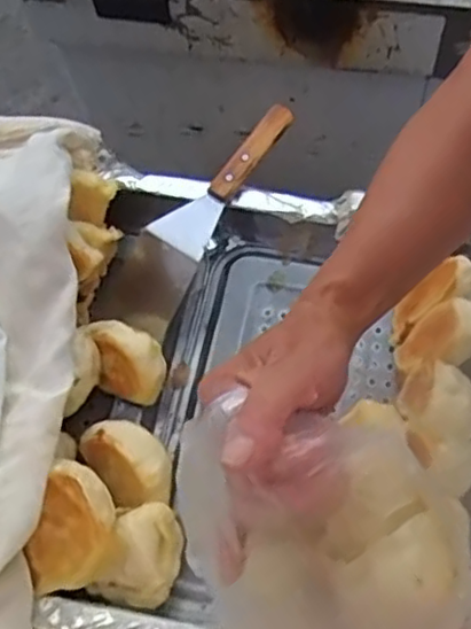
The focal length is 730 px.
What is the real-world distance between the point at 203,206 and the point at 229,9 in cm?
39.9

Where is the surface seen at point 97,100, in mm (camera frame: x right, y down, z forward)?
(-235, -366, 1248)

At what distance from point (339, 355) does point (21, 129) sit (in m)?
0.46

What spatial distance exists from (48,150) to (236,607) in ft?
1.43

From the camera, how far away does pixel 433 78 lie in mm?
1217

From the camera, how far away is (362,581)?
377 mm

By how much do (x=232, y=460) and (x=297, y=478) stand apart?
0.116 ft

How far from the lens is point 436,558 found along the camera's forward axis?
1.176ft

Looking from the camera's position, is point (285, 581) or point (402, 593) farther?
point (285, 581)

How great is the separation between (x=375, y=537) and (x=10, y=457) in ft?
1.06

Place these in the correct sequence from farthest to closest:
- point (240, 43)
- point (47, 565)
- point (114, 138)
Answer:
point (114, 138) → point (240, 43) → point (47, 565)

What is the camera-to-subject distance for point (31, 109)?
5.577 feet

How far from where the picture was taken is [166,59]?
1.11 m

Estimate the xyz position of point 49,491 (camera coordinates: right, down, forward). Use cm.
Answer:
(-13.7, 13.0, 58.8)

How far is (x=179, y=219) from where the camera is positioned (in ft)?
2.33

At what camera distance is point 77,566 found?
1.985 feet

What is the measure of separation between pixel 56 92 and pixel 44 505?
1329 millimetres

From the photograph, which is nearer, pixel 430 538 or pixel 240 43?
pixel 430 538

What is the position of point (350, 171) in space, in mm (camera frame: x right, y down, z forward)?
(198, -246, 1241)

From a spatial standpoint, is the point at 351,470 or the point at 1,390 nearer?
the point at 351,470

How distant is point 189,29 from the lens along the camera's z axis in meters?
1.01

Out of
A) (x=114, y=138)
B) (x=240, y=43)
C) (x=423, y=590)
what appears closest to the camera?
(x=423, y=590)

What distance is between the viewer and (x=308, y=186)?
124.4 centimetres
